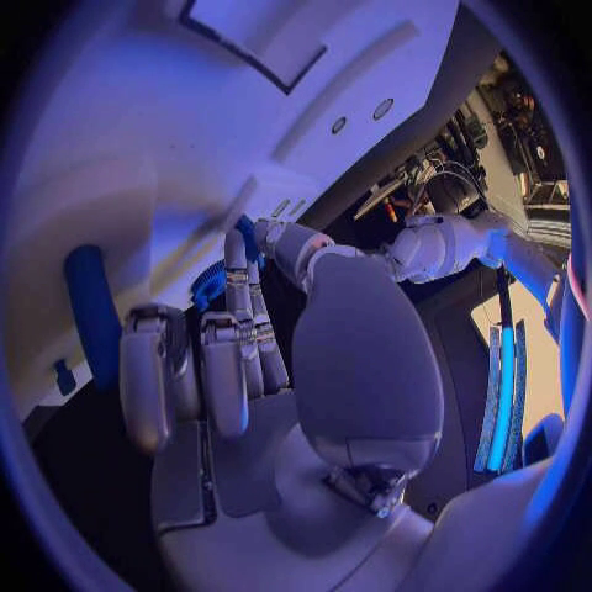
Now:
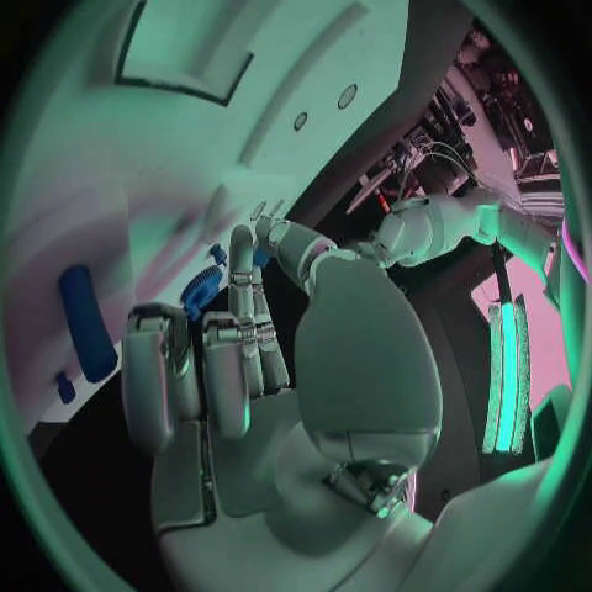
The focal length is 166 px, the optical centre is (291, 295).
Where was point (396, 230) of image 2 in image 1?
[412, 246]
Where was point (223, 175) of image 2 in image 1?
[256, 167]
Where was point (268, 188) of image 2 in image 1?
[294, 186]
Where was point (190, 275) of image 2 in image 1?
[202, 267]
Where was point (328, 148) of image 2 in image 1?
[353, 155]
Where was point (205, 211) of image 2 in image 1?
[232, 202]
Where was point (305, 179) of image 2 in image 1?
[327, 182]
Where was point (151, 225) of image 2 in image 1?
[176, 207]
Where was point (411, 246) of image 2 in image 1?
[424, 263]
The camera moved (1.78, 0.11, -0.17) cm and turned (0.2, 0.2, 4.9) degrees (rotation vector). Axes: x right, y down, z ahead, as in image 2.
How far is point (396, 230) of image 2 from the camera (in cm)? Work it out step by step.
Same point in image 1: (412, 246)
Lens distortion: too large to triangulate
Depth by eye: about 21.2 cm
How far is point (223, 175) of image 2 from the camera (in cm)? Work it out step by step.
Same point in image 1: (256, 167)
Lens distortion: too large to triangulate
Depth by eye: about 9.7 cm
